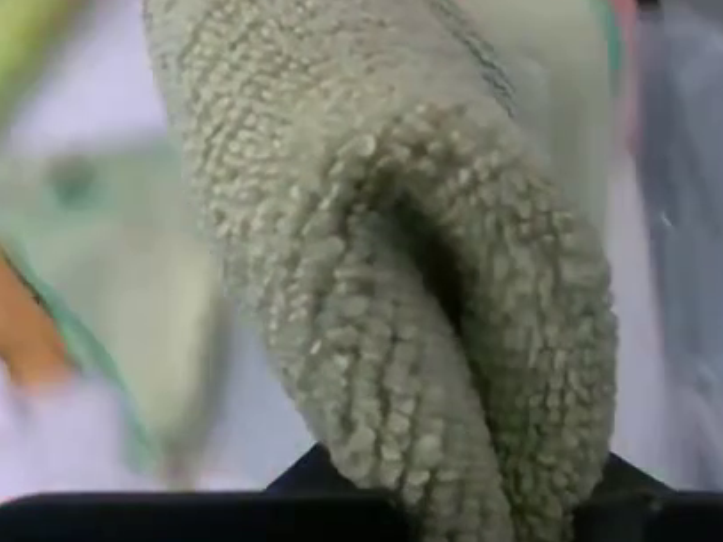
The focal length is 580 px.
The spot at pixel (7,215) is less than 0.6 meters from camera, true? Yes
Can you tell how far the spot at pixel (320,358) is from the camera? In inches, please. Roughly 2.5 inches
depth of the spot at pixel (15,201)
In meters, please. Roughly 0.362 meters
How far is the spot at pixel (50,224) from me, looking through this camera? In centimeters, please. Roughly 34.9 centimeters
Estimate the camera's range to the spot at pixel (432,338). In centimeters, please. Roughly 6.5 centimeters
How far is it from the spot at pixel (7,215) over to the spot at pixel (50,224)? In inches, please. Roughly 1.2 inches
